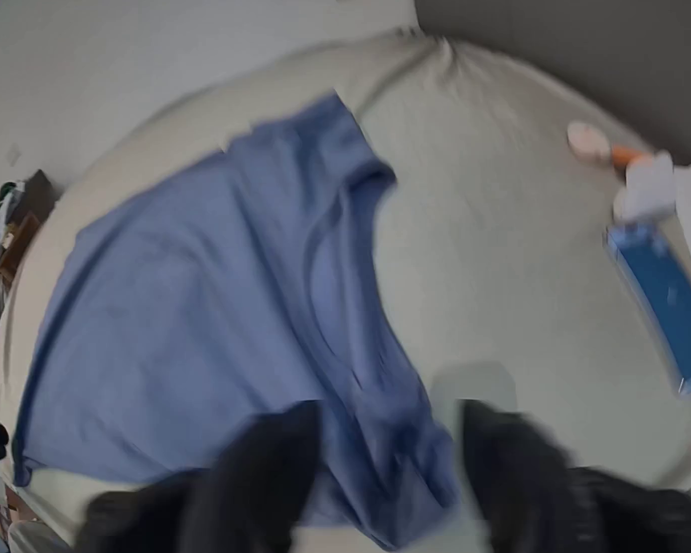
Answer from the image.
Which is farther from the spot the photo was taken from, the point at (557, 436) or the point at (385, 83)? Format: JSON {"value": "point at (385, 83)"}
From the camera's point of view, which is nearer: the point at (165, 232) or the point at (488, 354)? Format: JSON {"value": "point at (488, 354)"}
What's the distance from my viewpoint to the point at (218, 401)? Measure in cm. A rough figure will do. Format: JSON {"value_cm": 19}
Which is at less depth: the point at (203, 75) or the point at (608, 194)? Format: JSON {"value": "point at (608, 194)"}
